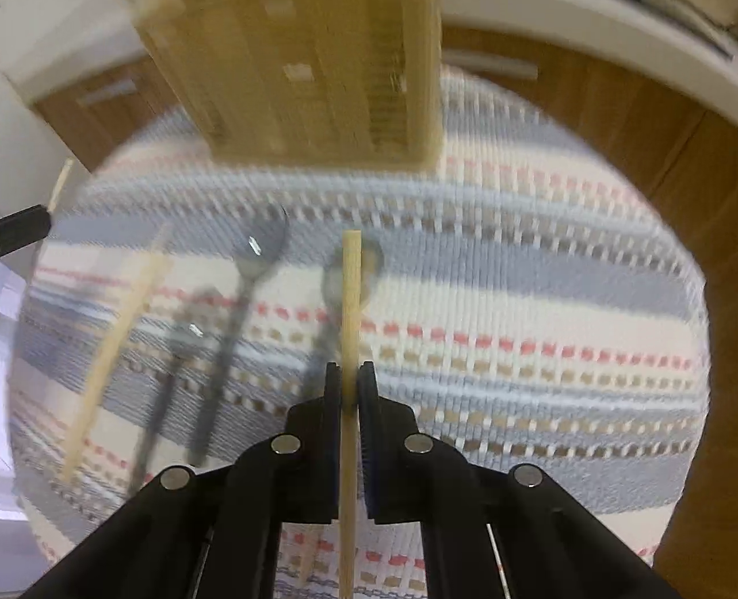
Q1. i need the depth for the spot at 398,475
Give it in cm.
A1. It's roughly 7.2 cm from the lens.

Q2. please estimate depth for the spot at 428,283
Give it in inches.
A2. 7.8 in or so.

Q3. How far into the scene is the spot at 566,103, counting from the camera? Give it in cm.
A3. Approximately 29.5 cm.

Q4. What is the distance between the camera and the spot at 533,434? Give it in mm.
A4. 162 mm.

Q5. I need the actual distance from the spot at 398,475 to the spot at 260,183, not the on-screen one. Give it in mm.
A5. approx 227 mm

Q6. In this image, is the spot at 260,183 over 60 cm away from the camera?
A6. nope

